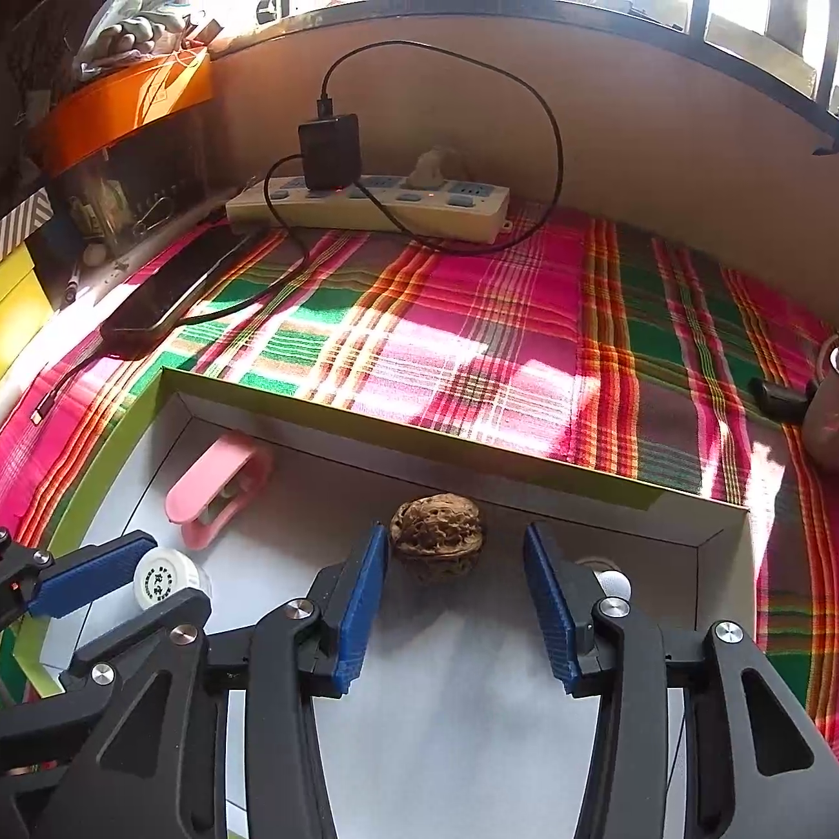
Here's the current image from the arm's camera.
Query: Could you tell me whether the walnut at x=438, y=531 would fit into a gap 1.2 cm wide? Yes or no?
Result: no
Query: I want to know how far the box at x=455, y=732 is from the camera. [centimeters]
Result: Maybe 10 cm.
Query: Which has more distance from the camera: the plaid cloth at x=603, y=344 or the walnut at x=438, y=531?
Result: The plaid cloth lies farther out.
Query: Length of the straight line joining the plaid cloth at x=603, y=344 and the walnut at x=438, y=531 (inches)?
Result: Close to 6 in.
